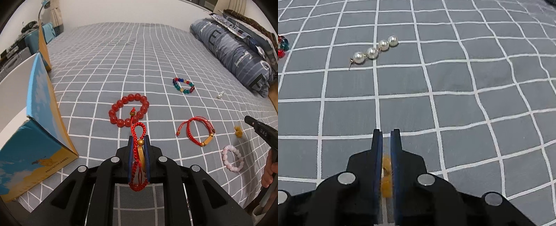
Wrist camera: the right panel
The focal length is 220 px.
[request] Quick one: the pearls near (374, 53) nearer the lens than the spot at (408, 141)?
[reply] no
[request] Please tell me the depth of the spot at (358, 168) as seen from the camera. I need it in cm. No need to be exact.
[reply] Close to 8 cm.
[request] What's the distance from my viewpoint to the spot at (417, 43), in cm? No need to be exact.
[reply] About 24 cm from the camera.
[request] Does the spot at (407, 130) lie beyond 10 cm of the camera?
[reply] yes
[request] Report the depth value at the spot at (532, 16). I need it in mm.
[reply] 292 mm from the camera.
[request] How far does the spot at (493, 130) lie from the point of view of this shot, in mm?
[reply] Estimated at 187 mm.
